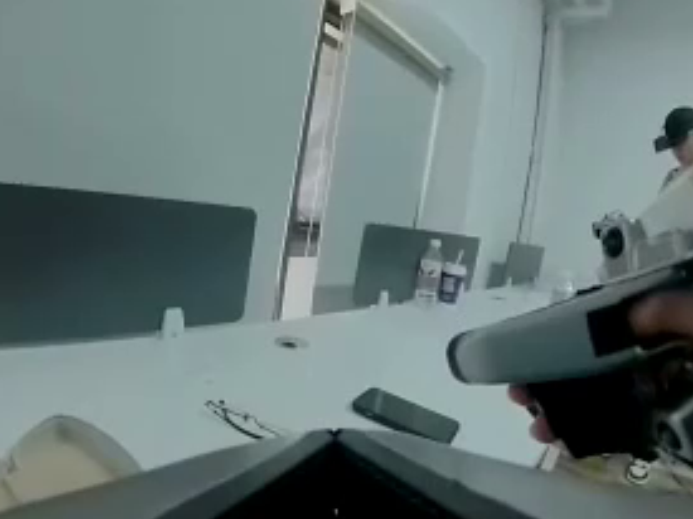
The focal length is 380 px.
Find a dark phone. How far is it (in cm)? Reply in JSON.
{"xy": [381, 406], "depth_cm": 52.0}
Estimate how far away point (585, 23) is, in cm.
243.5
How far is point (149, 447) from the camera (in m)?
0.364
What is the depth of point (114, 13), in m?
0.631
